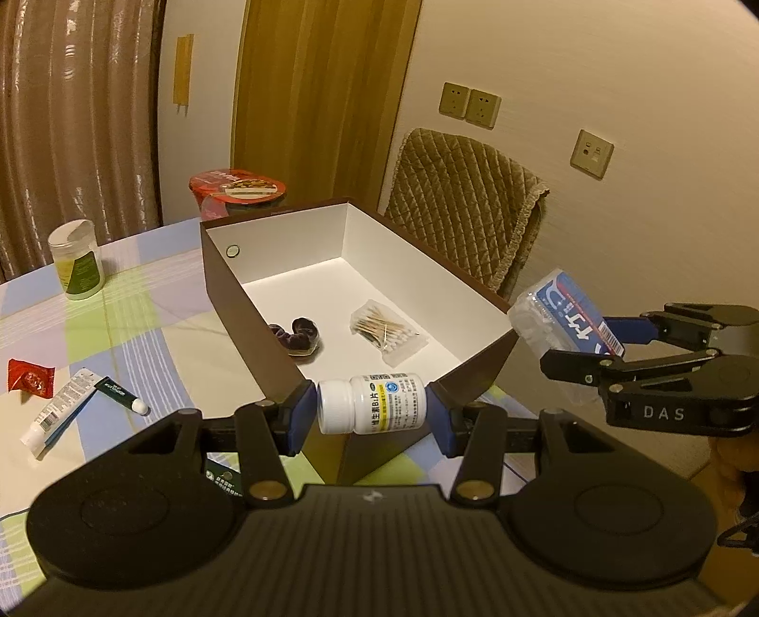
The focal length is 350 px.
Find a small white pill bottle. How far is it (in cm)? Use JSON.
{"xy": [388, 401], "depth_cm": 14.2}
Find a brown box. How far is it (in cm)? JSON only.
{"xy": [314, 262], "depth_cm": 57.4}
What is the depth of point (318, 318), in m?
0.48
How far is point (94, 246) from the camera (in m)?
0.40
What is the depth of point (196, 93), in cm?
72.9
